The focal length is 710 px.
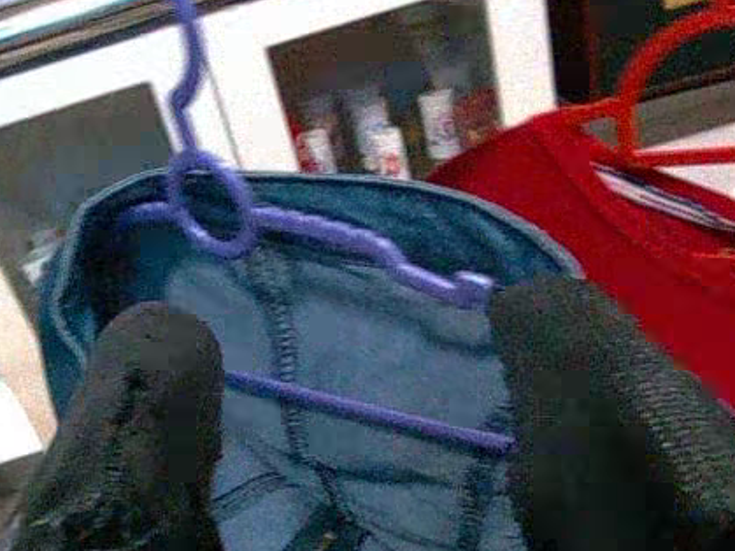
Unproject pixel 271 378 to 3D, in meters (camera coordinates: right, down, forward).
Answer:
(-0.043, 0.046, 0.312)

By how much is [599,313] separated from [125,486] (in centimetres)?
5.5

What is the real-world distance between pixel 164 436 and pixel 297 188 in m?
0.190

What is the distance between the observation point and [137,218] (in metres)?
0.283

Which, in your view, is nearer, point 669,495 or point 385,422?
point 669,495

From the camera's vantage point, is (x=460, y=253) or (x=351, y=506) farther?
(x=351, y=506)

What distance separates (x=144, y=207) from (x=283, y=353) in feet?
0.277

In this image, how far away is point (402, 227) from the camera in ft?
0.821

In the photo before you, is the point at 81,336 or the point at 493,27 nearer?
the point at 81,336

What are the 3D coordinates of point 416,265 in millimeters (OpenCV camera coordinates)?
(17, -3, 254)

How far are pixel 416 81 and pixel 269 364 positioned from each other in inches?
25.87

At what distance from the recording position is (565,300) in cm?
8.9

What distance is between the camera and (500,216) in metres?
0.235

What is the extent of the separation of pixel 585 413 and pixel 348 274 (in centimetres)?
20.4

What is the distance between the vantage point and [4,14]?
0.214 m

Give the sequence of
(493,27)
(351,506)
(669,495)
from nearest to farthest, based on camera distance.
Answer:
(669,495) → (351,506) → (493,27)

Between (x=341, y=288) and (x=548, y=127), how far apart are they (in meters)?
0.145

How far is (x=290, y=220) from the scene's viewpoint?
10.09 inches

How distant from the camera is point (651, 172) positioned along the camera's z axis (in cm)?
35.6

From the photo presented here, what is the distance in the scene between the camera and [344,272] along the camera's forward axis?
27.6 centimetres

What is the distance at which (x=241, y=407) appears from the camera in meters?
0.329

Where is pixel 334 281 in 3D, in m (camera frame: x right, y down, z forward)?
(-0.013, 0.003, 0.281)

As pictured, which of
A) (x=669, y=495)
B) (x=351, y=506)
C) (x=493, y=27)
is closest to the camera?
(x=669, y=495)
